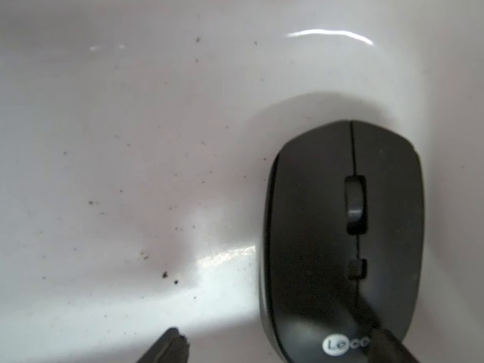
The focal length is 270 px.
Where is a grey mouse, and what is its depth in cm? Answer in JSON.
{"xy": [332, 298], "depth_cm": 8.6}
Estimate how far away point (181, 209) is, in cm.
9.6
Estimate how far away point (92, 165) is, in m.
0.09
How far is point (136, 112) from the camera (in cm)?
8.3
